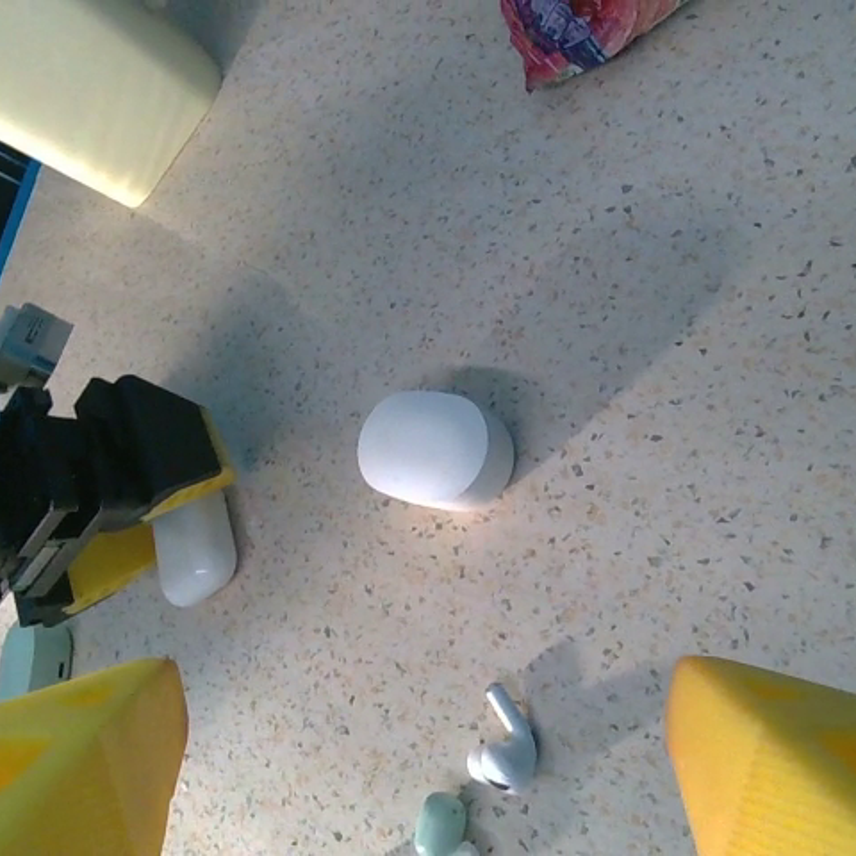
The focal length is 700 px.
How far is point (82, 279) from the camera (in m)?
0.53
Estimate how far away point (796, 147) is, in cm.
22.0
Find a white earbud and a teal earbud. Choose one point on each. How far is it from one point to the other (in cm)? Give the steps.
White earbud: pixel (502, 751), depth ~ 21.6 cm
Teal earbud: pixel (439, 823), depth ~ 22.4 cm
Difference in the image plane ~ 3.3 cm
Depth difference = 22.4 - 21.6 = 0.8 cm
Straight-line distance = sqrt(difference in the image plane**2 + depth difference**2) = sqrt(3.3**2 + 0.8**2) = 3.4 cm
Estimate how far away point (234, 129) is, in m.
0.44
